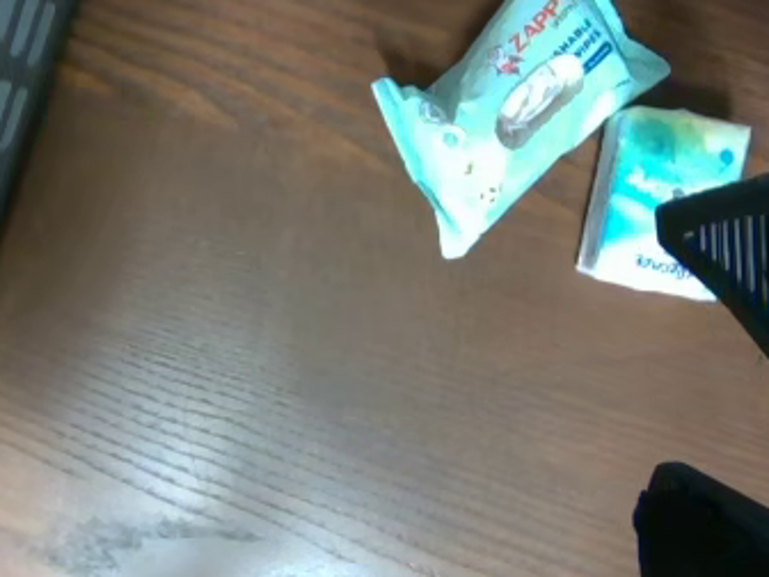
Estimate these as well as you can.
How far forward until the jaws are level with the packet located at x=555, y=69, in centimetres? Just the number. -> 22.8
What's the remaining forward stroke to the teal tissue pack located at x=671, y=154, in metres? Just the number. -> 0.220
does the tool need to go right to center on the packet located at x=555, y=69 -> Yes.
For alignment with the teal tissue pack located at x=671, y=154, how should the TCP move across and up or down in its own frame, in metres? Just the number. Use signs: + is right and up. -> (0.163, -0.028)
